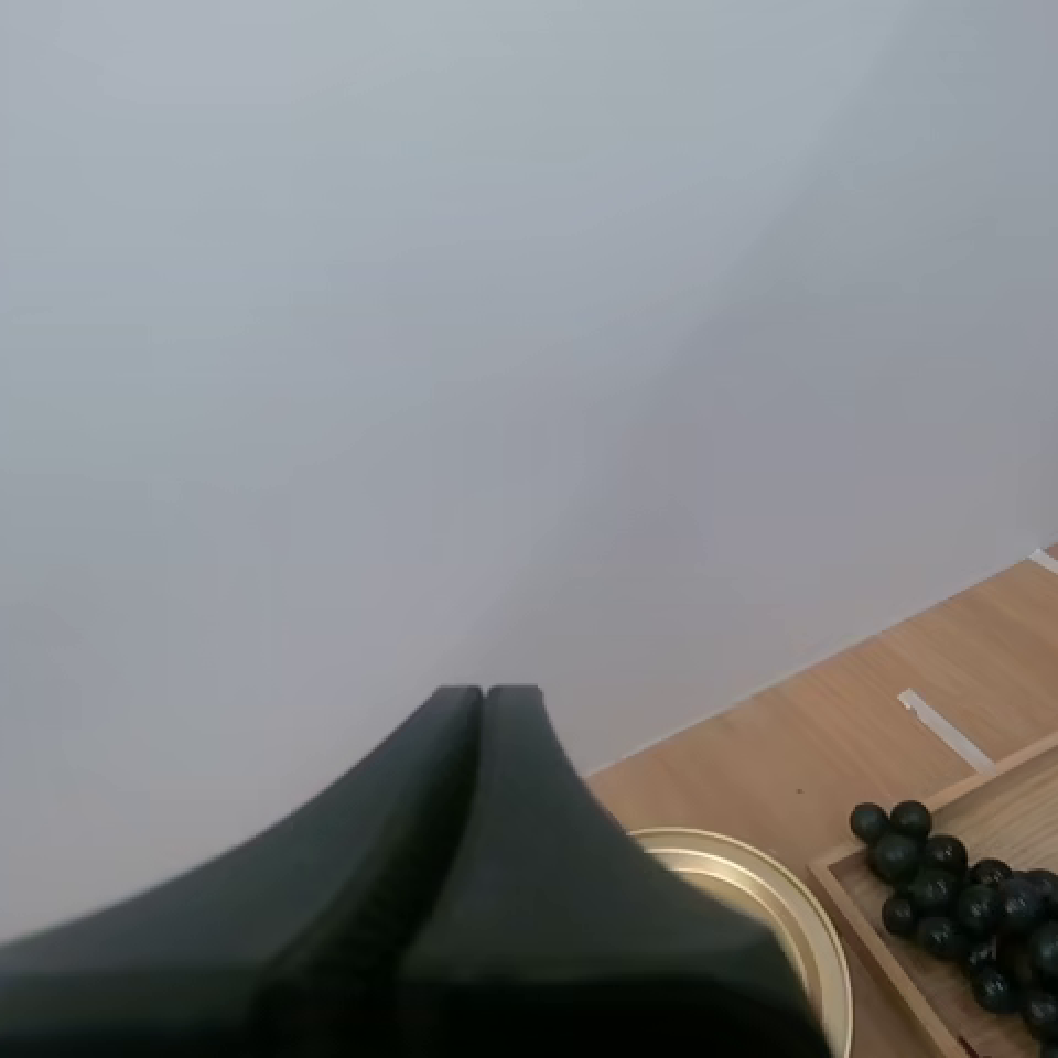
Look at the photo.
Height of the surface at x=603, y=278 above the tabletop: 0.31 m
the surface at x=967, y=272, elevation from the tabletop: 0.24 m
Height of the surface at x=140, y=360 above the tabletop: 0.36 m
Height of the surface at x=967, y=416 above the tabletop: 0.14 m
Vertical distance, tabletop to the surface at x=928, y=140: 0.32 m
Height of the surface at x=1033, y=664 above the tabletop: 0.00 m
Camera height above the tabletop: 0.44 m
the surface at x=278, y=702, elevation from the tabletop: 0.16 m
